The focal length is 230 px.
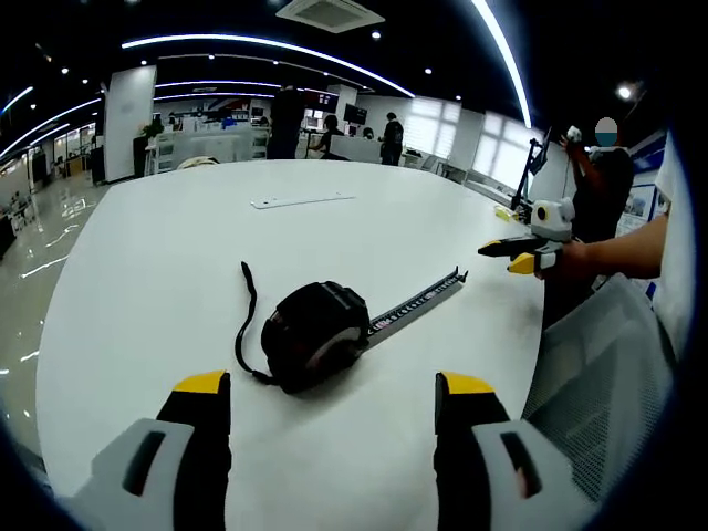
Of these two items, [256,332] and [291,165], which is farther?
[291,165]

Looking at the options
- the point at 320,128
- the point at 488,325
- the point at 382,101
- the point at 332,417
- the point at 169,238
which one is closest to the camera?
the point at 332,417

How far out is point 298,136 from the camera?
2684 mm

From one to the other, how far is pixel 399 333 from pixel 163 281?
1.011 ft

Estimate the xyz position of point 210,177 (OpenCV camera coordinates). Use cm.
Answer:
(-45.4, -31.5, 64.6)

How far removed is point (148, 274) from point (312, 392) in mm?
271

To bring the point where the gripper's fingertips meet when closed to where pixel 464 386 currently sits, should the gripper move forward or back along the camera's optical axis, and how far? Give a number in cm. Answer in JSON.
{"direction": "back", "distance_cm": 3.1}

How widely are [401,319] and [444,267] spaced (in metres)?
0.201

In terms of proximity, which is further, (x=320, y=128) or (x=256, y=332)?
(x=320, y=128)

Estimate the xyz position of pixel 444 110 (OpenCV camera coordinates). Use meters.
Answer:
(2.711, -4.401, 4.816)

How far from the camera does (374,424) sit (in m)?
0.161

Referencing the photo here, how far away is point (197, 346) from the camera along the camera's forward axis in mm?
184

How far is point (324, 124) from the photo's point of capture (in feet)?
10.403

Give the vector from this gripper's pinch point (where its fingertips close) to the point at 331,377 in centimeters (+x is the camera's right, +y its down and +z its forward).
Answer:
(-1.6, 3.8, 7.8)

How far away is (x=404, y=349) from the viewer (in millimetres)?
235

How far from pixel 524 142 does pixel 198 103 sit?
842.7 centimetres

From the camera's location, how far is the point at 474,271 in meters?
0.422

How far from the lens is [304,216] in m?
0.476

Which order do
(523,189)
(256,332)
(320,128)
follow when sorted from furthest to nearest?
(320,128)
(523,189)
(256,332)

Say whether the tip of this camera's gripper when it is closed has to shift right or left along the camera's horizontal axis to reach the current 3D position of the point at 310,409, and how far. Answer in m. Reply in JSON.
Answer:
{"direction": "left", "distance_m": 0.032}

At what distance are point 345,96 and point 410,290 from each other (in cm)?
758.9

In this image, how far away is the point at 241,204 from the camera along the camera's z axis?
0.480 m

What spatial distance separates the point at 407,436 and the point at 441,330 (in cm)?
14.8

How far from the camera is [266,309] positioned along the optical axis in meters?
0.246

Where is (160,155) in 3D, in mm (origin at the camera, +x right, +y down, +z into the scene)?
(-2332, -1464, 1975)

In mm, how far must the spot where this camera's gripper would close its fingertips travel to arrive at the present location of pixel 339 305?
54

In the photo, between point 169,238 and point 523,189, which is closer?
point 169,238
